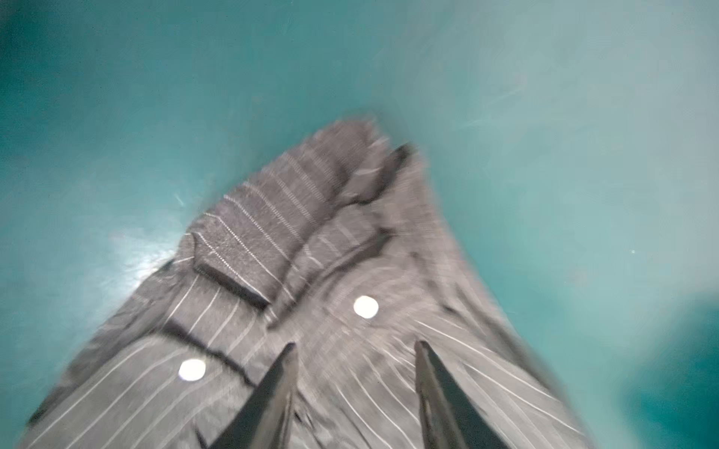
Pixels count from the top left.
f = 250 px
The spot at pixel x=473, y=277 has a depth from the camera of 7 inches.
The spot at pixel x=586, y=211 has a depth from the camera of 8 inches.
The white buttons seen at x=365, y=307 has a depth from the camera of 6 inches.
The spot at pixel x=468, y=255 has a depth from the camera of 7 inches.
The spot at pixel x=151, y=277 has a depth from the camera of 5 inches.
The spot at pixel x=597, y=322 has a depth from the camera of 9 inches.
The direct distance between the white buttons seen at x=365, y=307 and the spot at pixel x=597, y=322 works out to 9 inches.
